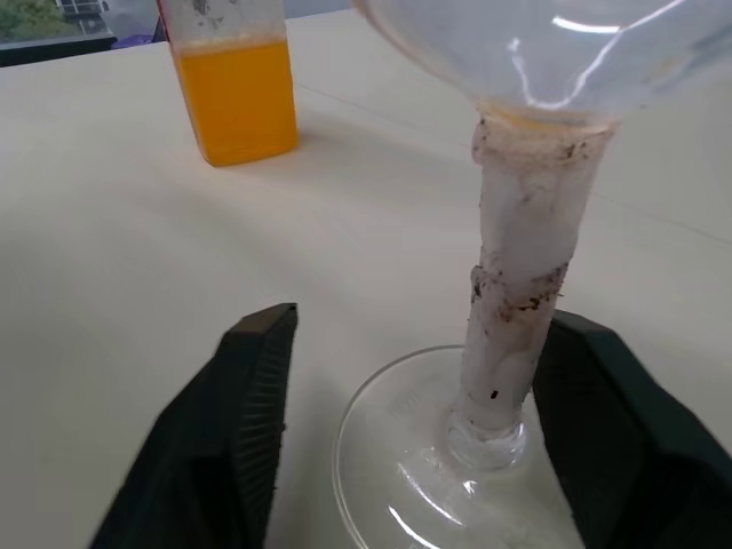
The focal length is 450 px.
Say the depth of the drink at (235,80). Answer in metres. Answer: 0.231 m
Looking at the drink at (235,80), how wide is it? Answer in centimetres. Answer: 5.6 cm
